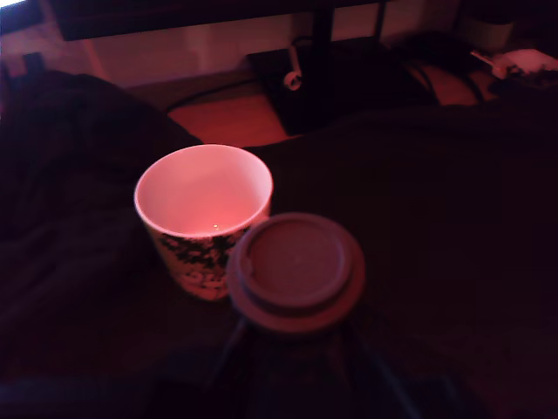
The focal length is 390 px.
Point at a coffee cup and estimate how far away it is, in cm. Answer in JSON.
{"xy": [203, 204], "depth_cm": 28.8}
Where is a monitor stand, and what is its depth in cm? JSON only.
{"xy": [318, 82], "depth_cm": 46.4}
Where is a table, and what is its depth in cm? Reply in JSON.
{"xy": [453, 219], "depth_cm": 31.8}
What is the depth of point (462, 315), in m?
0.265
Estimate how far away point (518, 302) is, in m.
0.270
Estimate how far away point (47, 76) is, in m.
0.339
